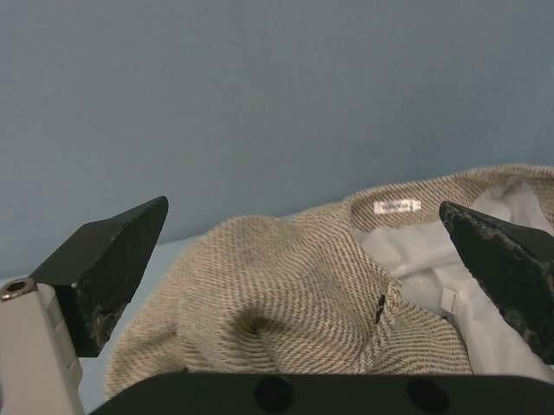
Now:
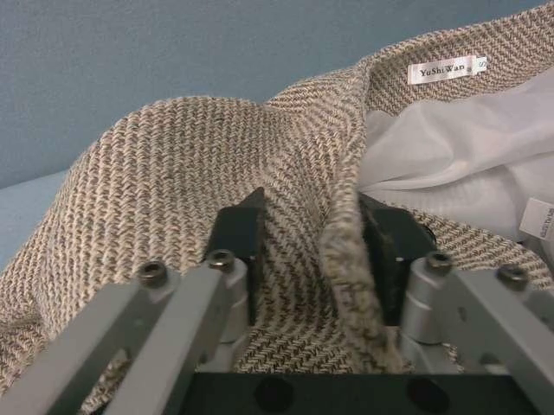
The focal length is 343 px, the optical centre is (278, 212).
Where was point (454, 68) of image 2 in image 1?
[402, 206]
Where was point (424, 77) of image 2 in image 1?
[384, 209]
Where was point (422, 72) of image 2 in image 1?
[383, 206]
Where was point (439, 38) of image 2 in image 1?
[391, 188]
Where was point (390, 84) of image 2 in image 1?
[363, 212]
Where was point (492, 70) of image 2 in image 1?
[425, 209]
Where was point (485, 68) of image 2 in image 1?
[420, 207]
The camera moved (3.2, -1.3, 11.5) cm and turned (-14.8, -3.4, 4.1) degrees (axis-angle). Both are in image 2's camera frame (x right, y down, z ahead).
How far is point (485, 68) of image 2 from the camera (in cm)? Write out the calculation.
Match in image 1: (420, 207)
Lens distortion: small
Without the rotation = (420, 207) rotated by (14.8, 3.4, -4.1) degrees = (447, 103)
Shift in x = 447 - 485 = -38 px
Pixels from centre = 447 - 278 = 169 px
Depth = (focal length * move right - pixels from centre * move ahead) / shift = (343 * 3.2 - 169 * 11.5) / (-38) = (1097.6 - 1943.5) / (-38) = -845.9 / (-38) = 22.3 cm
